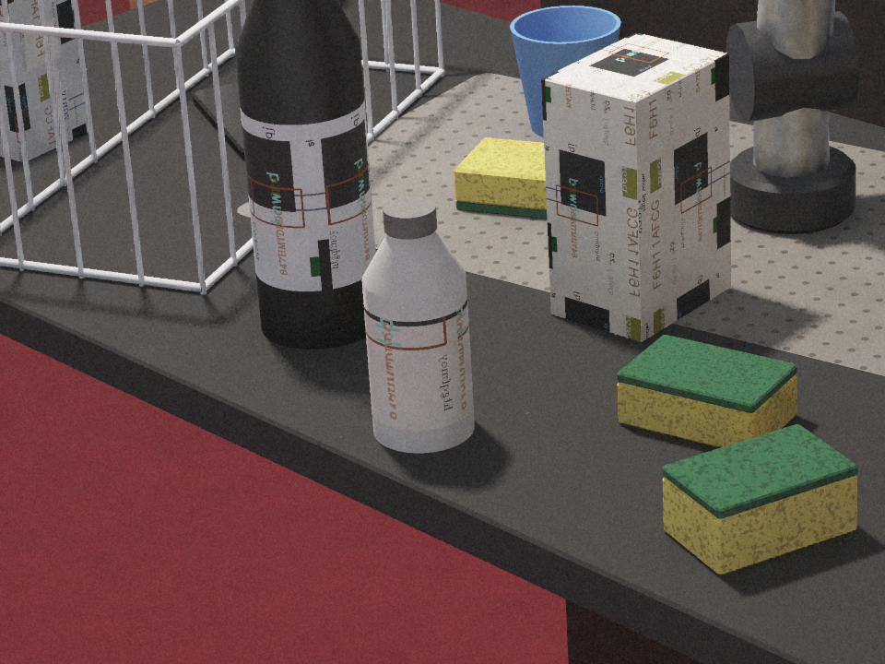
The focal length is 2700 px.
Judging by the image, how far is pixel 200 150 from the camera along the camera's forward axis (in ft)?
6.506

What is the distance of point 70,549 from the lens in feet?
10.909

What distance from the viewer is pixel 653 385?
1.541m

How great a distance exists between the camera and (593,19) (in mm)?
1980

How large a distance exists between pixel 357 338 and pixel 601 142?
201 millimetres

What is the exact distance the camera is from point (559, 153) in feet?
5.397

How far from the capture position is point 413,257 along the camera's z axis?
1508 millimetres

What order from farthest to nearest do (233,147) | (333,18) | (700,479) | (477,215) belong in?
(233,147)
(477,215)
(333,18)
(700,479)

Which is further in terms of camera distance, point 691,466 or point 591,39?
point 591,39

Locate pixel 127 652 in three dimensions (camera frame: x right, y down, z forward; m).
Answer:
(-0.363, 0.369, 3.106)

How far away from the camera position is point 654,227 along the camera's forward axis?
5.373 ft

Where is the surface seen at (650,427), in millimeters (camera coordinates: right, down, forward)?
(120, 55, 1554)

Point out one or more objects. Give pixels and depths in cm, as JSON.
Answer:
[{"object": "bottle", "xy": [418, 334], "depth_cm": 151.5}]

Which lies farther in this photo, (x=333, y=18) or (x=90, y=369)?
(x=90, y=369)

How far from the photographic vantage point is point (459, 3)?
506.5cm

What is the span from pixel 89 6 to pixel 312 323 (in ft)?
11.808

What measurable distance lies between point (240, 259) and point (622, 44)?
30.5 cm

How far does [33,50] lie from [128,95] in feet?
0.477
